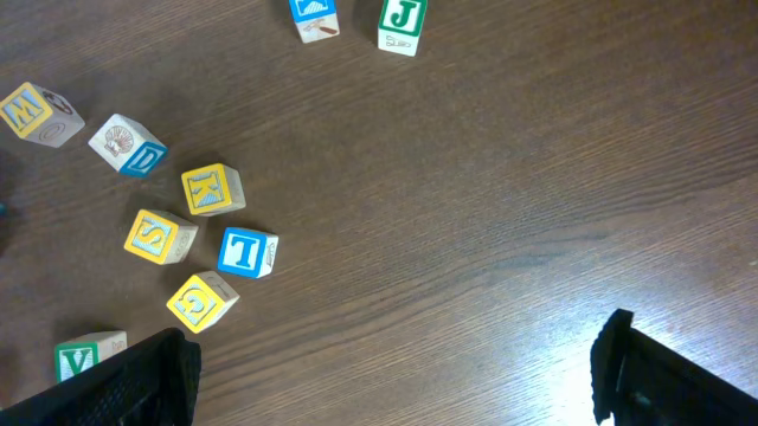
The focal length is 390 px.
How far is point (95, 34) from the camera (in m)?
0.306
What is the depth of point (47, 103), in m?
0.272
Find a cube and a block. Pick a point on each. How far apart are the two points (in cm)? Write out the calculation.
Cube: at (161, 234), depth ≈ 26.6 cm
Block: at (130, 148), depth ≈ 26.9 cm
Offset in the image plane ≈ 6.5 cm
Depth offset = 26.9 - 26.6 = 0.3 cm
Distance = sqrt(offset in the image plane^2 + depth offset^2) = sqrt(6.5^2 + 0.3^2) = 6.5 cm
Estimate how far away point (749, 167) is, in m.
0.296
